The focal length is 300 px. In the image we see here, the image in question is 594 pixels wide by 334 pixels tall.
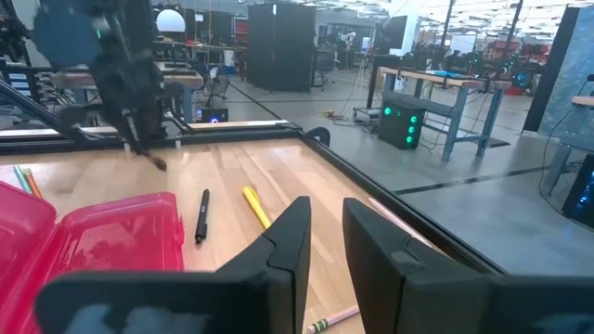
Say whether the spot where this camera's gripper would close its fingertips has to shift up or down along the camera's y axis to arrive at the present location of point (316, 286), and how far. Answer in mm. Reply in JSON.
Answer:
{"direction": "down", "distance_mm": 111}

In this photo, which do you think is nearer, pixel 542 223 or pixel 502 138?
pixel 542 223

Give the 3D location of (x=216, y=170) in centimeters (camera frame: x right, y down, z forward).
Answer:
(-15.9, 0.5, 60.2)

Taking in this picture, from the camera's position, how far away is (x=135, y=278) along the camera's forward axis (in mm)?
34

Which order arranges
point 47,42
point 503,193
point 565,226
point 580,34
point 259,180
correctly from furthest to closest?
point 580,34 → point 503,193 → point 565,226 → point 259,180 → point 47,42

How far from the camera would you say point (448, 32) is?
402.1 cm

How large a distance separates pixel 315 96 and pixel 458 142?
2267mm

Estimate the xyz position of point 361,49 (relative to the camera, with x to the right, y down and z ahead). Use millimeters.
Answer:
(1091, -1990, 5054)

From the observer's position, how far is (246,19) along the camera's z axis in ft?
15.286

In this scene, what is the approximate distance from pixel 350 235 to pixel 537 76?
19.764 ft

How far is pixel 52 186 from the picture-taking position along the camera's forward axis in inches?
19.42

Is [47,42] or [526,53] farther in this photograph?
[526,53]

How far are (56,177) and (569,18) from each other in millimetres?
5741

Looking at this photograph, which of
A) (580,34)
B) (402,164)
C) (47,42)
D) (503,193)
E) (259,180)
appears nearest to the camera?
(47,42)

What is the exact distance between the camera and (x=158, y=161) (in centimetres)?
61.5

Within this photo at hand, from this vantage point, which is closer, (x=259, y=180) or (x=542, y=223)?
(x=259, y=180)

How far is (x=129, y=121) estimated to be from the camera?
1.465 ft

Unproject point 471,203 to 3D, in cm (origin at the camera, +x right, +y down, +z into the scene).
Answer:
(142.2, 29.0, 242.9)

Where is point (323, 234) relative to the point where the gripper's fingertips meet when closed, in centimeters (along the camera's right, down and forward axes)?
(2.7, 7.5, 31.5)

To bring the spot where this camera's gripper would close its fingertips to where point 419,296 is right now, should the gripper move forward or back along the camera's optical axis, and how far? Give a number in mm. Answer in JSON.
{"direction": "back", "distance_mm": 55}

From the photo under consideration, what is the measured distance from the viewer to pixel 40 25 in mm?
325

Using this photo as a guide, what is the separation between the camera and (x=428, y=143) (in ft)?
12.609

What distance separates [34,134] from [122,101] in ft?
1.213

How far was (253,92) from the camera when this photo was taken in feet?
15.879

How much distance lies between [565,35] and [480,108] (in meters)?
1.477

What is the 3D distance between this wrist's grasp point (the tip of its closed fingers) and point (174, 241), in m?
0.299

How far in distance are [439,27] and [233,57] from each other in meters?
3.101
